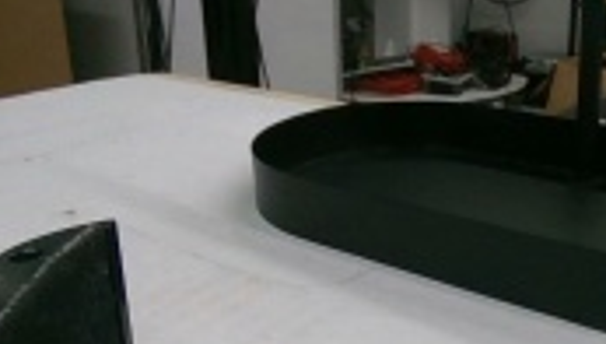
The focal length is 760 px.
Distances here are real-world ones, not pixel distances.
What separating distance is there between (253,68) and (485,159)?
1169 mm

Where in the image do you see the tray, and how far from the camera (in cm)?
(572, 212), 35.7 cm

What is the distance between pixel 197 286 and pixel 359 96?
283.3 centimetres

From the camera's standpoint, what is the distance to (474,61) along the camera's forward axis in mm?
3355

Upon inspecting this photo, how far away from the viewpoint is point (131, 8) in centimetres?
237.7

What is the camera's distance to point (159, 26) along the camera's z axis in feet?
5.111

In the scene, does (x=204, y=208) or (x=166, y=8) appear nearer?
(x=204, y=208)

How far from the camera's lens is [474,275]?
284mm

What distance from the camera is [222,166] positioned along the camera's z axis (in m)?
0.462

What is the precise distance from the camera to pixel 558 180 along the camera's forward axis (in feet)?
1.308

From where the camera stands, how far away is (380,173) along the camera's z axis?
1.421 feet

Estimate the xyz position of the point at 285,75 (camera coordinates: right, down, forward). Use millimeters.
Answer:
(-52, -340, 2772)

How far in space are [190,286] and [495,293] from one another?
121mm

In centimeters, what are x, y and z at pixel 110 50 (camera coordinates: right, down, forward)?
(-58.8, -37.3, 249.9)

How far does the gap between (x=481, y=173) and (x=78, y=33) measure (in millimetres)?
2335

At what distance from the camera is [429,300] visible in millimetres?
284

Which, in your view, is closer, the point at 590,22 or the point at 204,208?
the point at 590,22

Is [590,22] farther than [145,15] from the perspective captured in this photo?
No
